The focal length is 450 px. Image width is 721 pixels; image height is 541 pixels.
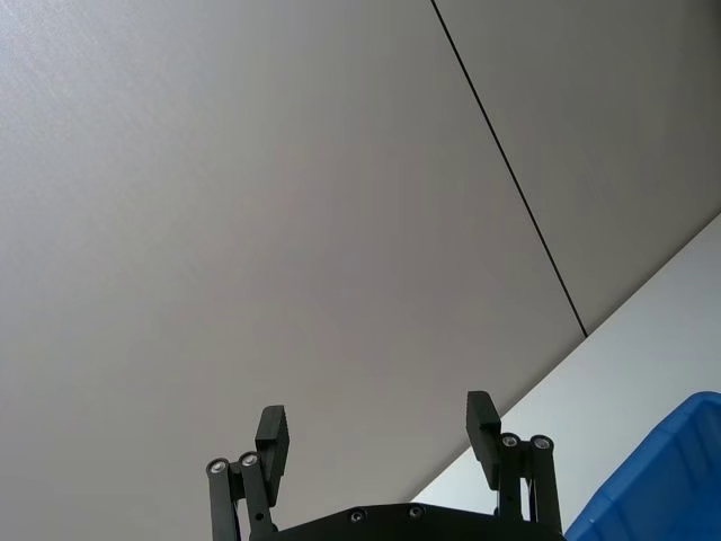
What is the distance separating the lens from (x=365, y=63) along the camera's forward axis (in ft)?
1.458

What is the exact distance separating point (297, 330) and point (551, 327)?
1.074 feet

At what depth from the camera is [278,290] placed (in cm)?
42.4

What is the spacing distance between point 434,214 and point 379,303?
11.5 centimetres

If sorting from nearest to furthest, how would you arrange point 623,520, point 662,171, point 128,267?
point 623,520, point 128,267, point 662,171

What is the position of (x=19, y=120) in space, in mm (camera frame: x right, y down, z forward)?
(-264, -111, 339)

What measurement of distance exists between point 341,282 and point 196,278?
138mm

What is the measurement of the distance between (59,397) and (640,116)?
2.402 feet

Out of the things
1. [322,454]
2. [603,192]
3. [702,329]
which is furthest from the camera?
[603,192]

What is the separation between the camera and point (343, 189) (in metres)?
0.443

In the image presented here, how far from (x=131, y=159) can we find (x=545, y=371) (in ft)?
1.699

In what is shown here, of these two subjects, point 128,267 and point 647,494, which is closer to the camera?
point 647,494

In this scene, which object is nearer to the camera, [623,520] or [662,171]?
[623,520]

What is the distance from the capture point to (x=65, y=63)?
0.349m

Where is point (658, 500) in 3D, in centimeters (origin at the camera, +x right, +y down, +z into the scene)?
(21.9, 17.5, 32.5)

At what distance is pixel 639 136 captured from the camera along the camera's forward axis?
23.41 inches

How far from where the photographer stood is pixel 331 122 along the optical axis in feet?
1.425

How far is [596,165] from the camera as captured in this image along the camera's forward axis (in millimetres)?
569

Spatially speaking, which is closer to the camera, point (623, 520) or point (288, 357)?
point (623, 520)

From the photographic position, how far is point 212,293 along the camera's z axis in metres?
0.400

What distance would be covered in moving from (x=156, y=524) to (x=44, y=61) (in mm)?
398

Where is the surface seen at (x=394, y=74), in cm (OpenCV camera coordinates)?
(3.4, -19.5, 45.7)

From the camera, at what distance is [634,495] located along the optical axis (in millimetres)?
314
